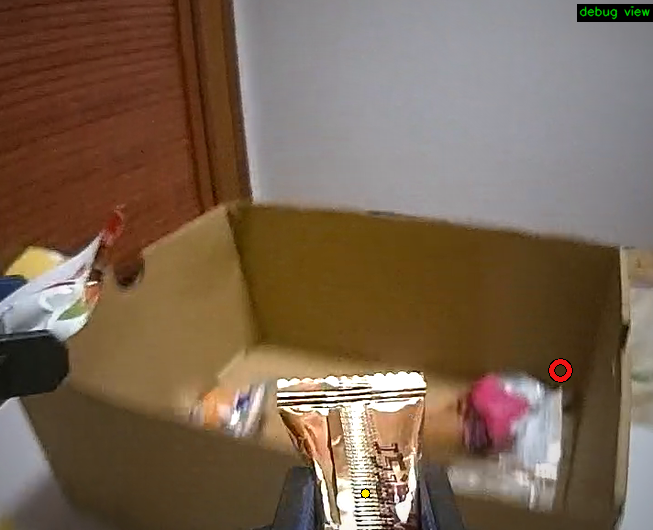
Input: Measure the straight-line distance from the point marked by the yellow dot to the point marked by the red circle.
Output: Somewhere around 308 mm.
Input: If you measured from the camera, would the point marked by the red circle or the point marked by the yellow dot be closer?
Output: The nearer one is the point marked by the yellow dot.
